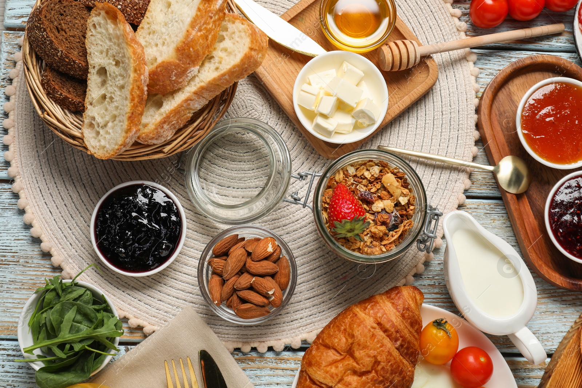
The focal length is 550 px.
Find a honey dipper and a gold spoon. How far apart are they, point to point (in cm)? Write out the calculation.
Honey dipper: pixel (414, 52), depth ≈ 47.3 cm
Gold spoon: pixel (502, 171), depth ≈ 48.2 cm
Gap across the image ≈ 12.9 cm
Depth gap = 48.2 - 47.3 = 0.9 cm
Total distance = √(gap across the image² + depth gap²) = √(12.9² + 0.9²) = 12.9 cm
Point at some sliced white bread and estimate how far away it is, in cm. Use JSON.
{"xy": [208, 79], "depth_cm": 41.7}
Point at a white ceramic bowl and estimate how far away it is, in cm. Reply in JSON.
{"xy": [28, 337], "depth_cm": 43.9}
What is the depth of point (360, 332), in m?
0.429
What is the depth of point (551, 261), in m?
0.482
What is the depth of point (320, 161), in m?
0.488
